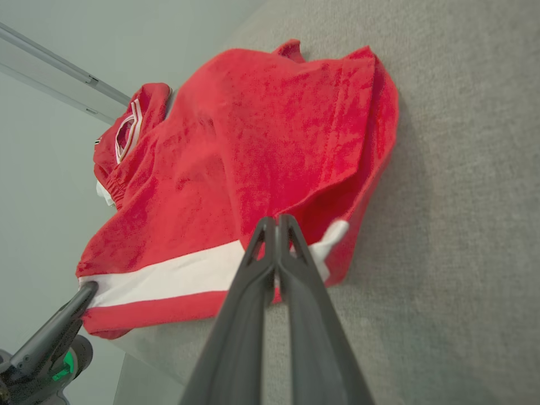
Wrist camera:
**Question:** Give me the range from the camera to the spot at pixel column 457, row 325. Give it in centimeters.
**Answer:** Roughly 10.4 centimeters from the viewpoint.

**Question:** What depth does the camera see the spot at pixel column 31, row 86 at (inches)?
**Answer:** 33.0 inches from the camera.

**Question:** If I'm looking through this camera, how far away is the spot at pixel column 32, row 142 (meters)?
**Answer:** Roughly 0.815 meters from the viewpoint.

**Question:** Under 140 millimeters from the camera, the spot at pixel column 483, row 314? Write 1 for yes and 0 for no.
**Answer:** 1

